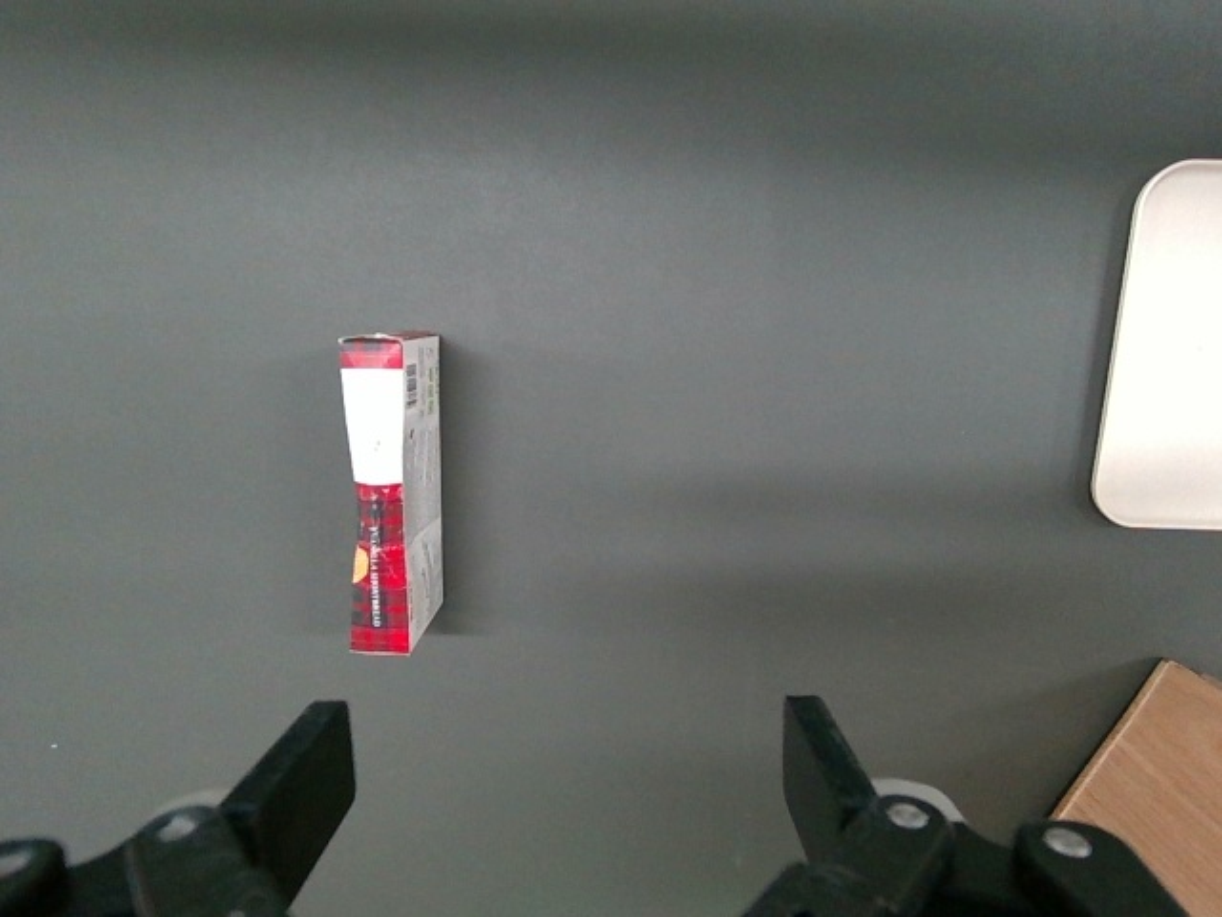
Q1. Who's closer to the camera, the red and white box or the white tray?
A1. the red and white box

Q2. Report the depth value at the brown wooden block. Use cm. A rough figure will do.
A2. 53 centimeters

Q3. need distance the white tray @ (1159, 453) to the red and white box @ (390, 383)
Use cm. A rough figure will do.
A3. 54 centimeters

